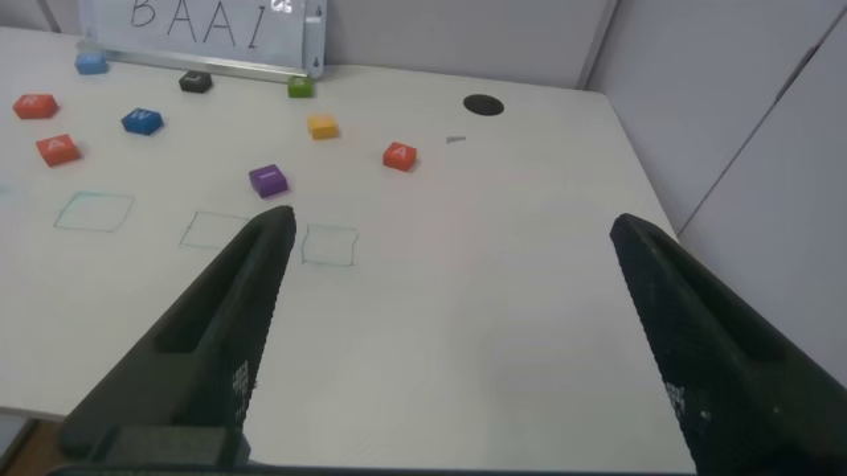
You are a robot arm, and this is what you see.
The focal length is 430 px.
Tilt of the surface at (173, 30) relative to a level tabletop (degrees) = 62
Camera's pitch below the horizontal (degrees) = 46
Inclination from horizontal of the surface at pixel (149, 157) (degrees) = 0
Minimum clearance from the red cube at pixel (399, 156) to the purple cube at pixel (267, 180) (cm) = 11.1
